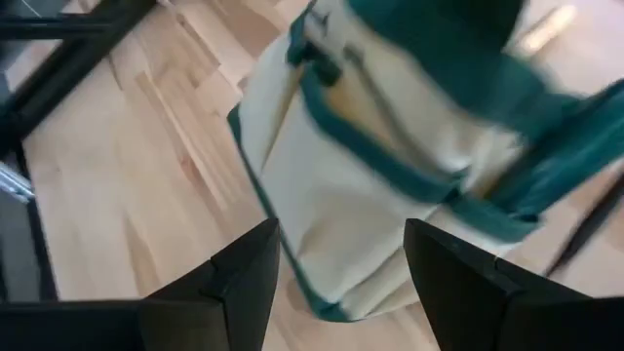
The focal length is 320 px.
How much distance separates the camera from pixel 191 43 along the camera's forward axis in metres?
0.402

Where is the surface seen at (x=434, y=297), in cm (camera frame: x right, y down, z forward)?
(3.1, 3.3, 8.5)

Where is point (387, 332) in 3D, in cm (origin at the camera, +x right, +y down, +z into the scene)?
(5.1, 11.6, 23.0)

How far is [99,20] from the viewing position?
43.7cm

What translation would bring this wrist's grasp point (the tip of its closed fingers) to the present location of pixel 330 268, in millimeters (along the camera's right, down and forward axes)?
(-4, 30, 53)

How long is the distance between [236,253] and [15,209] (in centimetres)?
55.2

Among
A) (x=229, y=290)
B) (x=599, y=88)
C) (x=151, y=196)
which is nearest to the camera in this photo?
(x=229, y=290)

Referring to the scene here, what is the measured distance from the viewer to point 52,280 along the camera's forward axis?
37.9cm

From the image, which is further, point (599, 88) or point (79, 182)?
point (79, 182)

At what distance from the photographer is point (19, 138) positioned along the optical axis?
1.550 ft

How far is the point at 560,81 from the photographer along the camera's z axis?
0.233 metres

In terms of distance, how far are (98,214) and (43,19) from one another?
26.6 centimetres

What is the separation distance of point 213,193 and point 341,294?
205mm

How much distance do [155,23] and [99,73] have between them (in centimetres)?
11.2

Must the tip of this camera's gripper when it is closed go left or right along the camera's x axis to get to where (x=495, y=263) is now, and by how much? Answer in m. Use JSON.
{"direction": "right", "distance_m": 0.030}

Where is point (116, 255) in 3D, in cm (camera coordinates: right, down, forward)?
(-22.7, 9.1, 35.1)

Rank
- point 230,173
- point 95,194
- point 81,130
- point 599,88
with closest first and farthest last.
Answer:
point 599,88 → point 230,173 → point 95,194 → point 81,130

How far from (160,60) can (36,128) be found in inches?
9.72

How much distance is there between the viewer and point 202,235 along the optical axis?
1.034 feet

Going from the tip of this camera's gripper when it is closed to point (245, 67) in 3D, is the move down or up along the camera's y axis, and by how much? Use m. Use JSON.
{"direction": "up", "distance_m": 0.141}

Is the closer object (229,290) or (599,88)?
(229,290)

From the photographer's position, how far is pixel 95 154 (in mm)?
413

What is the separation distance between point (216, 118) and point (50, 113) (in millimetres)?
326

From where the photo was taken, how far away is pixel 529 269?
209mm

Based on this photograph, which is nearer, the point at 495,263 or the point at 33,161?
the point at 495,263

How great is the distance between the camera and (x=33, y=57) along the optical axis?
0.523m

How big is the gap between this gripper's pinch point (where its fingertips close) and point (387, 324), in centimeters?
15.8
